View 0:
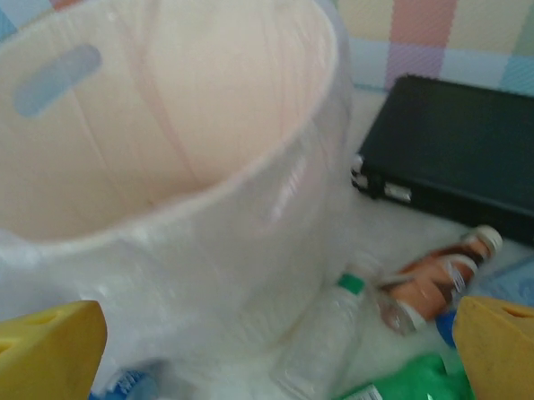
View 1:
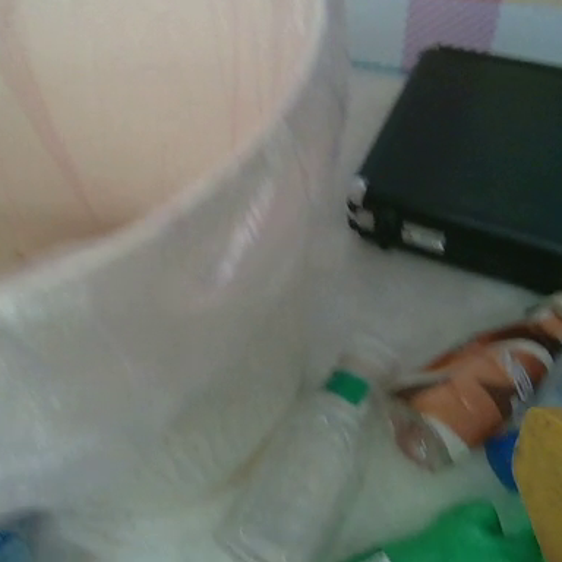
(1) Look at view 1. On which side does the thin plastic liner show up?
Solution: left
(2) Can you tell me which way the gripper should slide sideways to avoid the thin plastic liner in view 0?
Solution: right
